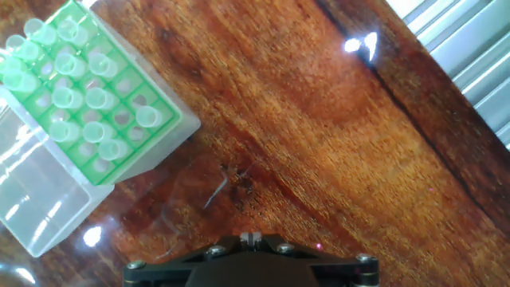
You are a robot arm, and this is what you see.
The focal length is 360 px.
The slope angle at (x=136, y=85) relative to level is 13°.
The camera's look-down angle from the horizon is 89°.
